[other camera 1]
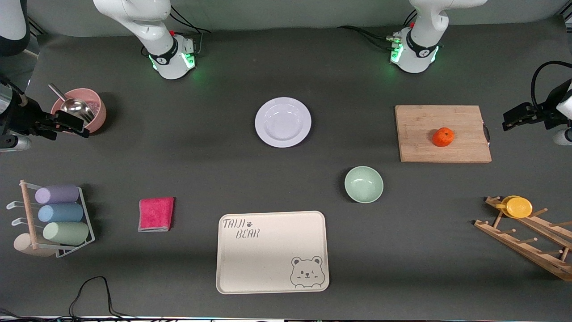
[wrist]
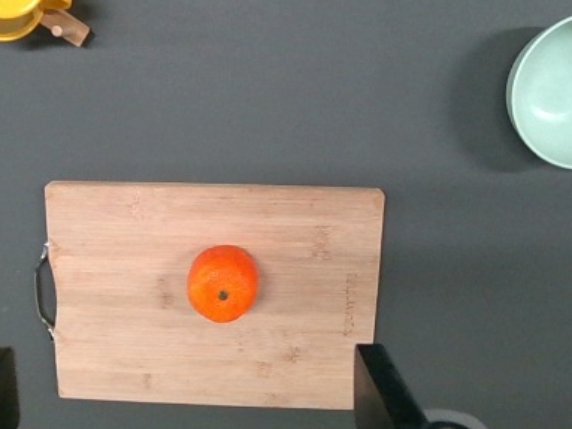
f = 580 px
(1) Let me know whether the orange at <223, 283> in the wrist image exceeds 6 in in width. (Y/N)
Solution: N
